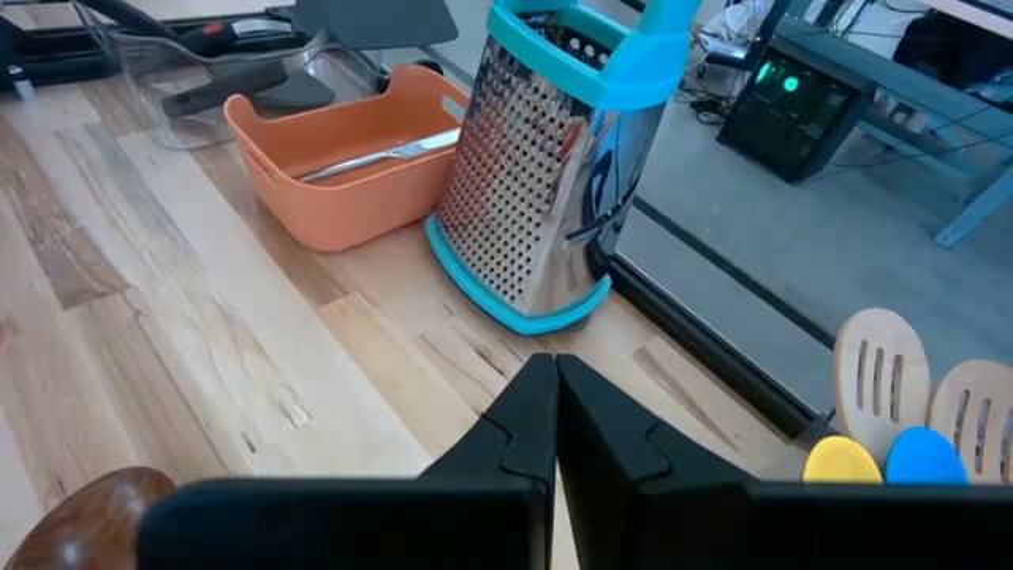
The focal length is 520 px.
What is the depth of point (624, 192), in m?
0.35
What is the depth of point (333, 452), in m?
0.32
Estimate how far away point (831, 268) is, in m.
2.13
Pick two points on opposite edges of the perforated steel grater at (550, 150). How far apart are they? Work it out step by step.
Physical size ~ 12.8 cm
Edges: (463, 124), (638, 177)
Size in pixels = sqrt((638 - 463)**2 + (177 - 124)**2) = 183 px
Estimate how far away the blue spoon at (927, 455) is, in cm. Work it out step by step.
Physical size ~ 3.7 cm
Edges: (888, 455), (958, 455)
Size in pixels = 958 - 888 = 70 px
Depth = focal length * physical size / size in pixels = 520 * 3.7 / 70 = 27.5 cm
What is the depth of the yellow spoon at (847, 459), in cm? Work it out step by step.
Physical size ~ 3.3 cm
Edges: (808, 459), (871, 459)
Size in pixels = 871 - 808 = 63 px
Depth = focal length * physical size / size in pixels = 520 * 3.3 / 63 = 27.2 cm
